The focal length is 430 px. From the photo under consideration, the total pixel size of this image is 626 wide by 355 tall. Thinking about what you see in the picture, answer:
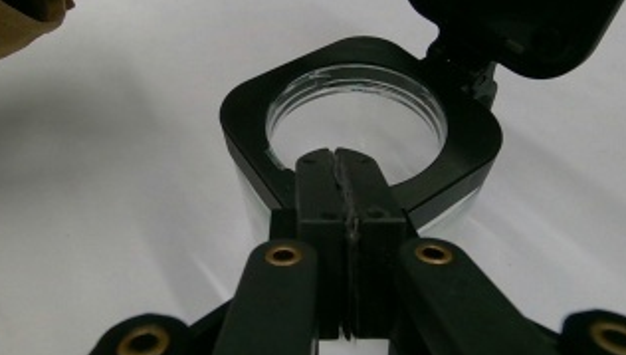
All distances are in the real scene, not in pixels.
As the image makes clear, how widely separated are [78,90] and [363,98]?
0.687ft

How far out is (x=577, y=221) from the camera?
207mm

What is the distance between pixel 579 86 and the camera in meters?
0.265

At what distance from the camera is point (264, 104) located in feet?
0.440

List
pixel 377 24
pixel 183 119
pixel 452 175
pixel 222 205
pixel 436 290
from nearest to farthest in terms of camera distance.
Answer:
pixel 436 290 → pixel 452 175 → pixel 222 205 → pixel 183 119 → pixel 377 24

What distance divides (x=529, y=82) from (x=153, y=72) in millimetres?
242

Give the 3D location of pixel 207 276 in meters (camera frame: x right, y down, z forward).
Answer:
(-0.047, 0.044, 0.193)

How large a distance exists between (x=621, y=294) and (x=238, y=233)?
0.166 meters

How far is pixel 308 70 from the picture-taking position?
151 mm

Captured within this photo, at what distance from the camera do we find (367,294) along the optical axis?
0.255 ft

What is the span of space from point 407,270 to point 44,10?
0.229 metres

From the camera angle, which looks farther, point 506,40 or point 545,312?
point 545,312

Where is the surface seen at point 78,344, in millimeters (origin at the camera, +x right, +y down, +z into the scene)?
(-96, 68, 176)

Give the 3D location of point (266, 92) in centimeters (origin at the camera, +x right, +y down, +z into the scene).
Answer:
(-1.5, -2.8, 14.0)

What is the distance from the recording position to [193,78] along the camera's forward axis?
0.279 metres

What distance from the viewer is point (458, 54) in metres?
0.149

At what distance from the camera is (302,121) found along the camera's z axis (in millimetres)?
149

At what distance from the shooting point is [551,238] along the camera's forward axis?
0.202 m

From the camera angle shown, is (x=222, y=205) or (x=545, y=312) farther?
(x=222, y=205)

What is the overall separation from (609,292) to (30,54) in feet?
1.214

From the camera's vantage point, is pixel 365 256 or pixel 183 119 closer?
pixel 365 256

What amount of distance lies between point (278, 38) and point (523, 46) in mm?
207

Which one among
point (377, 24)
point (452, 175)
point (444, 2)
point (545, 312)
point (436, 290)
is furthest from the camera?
point (377, 24)
